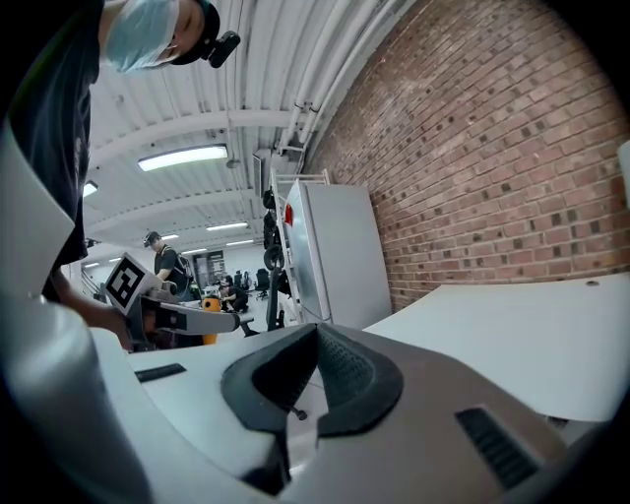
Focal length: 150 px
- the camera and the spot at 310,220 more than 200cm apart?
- no
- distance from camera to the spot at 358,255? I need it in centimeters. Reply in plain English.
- The spot at 358,255 lies at roughly 95.0cm from the camera.
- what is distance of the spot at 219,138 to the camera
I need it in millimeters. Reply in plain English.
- In this image, the depth of the spot at 219,138 is roughly 1609mm.
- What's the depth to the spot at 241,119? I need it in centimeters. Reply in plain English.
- Looking through the camera, the spot at 241,119 is about 131.4cm away.
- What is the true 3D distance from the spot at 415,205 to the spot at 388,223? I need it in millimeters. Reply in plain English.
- The direct distance between the spot at 415,205 and the spot at 388,223 works out to 260mm.
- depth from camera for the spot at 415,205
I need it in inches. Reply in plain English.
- The spot at 415,205 appears at a camera distance of 31.3in.
